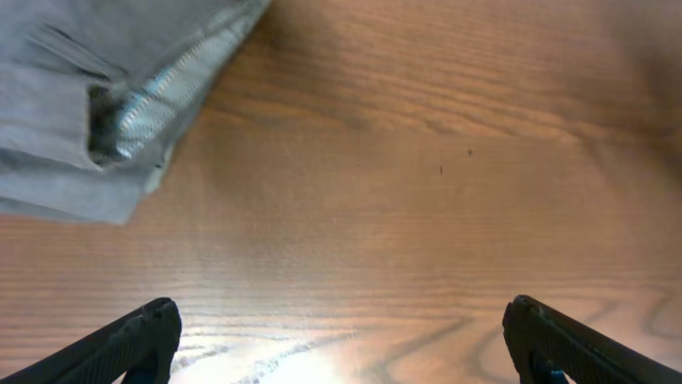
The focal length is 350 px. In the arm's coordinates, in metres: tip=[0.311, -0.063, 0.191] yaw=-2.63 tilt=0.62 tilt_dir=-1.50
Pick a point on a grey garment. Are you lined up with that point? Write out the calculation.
Grey garment: at (112, 63)
Where the gripper would land if it went straight down: (270, 256)
Gap right in the picture ~ -0.095 m
Gap up in the picture ~ 0.111 m
Picture right, in the arm's axes = (cos(yaw), sin(yaw)) = (cos(-2.63), sin(-2.63)) = (-0.872, -0.490)
Picture up, in the arm's axes = (-sin(yaw), cos(yaw)) = (0.490, -0.872)
Move = gap right * picture right + gap up * picture up = -0.095 * (-0.872, -0.490) + 0.111 * (0.490, -0.872) = (0.137, -0.050) m
New position = tip + move = (0.311, -0.063) + (0.137, -0.050) = (0.448, -0.113) m
Distance to move = sqrt(0.137**2 + (-0.050)**2) = 0.146 m
Lined up (within 0.02 m)? 0.146 >= 0.02, so no
